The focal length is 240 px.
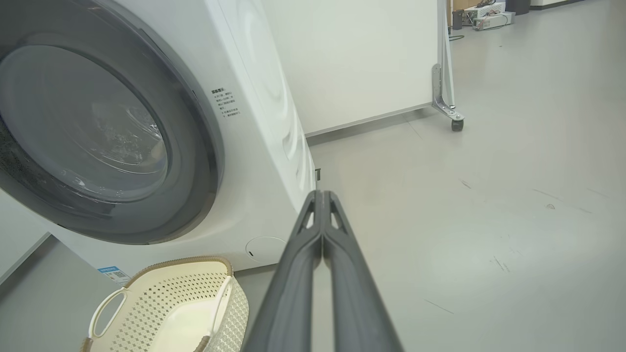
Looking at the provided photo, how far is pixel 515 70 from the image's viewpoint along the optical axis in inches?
50.89

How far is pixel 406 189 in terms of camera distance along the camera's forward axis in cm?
77.0

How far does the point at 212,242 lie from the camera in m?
0.567

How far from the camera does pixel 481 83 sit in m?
1.263

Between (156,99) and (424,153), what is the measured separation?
0.847 metres

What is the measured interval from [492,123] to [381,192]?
0.574 meters

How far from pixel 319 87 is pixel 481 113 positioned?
0.704 metres

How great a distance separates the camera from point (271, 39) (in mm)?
720

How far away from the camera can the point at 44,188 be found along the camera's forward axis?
1.438ft

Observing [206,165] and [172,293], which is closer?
[206,165]

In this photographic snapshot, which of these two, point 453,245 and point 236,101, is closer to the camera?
point 236,101

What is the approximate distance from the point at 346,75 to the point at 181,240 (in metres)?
0.814

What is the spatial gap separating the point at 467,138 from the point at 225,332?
992 mm

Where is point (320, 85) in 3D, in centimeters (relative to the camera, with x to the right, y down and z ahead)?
(3.0, -43.1, 95.5)

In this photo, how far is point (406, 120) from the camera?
1.134m

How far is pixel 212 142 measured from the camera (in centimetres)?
38.1

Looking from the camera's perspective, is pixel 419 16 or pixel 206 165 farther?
pixel 419 16

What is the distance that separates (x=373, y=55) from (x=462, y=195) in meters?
0.601

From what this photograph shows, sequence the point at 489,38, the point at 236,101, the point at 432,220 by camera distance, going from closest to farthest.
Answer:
the point at 236,101 < the point at 432,220 < the point at 489,38

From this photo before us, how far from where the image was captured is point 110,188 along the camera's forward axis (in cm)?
49.1

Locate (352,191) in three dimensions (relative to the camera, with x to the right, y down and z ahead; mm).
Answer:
(137, -8, 836)

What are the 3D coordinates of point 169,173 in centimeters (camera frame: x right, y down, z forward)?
(-26.3, -3.6, 43.8)

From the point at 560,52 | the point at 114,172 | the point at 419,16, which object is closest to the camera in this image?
the point at 114,172
